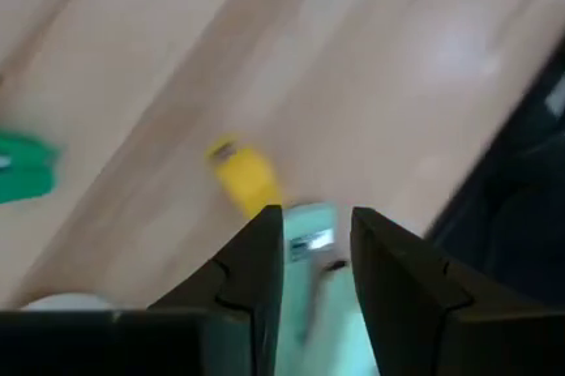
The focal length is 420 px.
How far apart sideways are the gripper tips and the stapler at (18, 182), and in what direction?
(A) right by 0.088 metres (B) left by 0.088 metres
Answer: (B)
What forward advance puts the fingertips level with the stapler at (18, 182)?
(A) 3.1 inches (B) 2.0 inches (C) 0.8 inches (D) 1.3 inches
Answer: (C)
